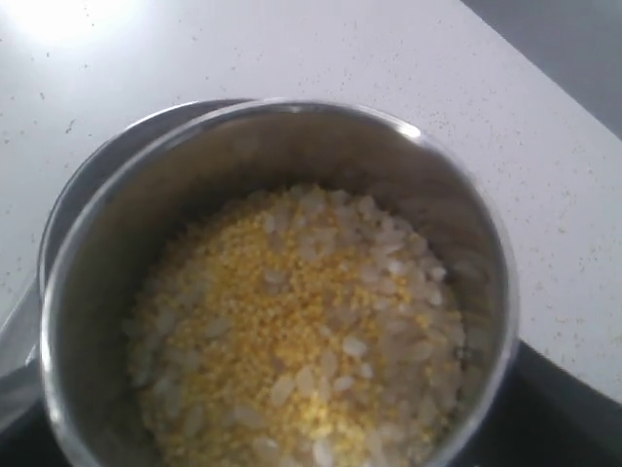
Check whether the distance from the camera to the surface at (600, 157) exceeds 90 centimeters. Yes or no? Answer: No
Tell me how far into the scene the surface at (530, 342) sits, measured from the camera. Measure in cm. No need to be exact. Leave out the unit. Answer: 32
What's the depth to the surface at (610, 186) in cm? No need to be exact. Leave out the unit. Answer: 41
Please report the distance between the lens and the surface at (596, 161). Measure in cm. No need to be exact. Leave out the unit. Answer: 43
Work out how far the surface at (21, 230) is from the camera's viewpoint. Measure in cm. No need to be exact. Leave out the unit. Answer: 31
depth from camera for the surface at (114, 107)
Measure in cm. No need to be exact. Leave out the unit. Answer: 39
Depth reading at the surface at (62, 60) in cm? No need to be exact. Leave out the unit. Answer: 41
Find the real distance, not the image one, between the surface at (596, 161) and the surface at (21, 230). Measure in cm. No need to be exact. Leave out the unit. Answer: 46
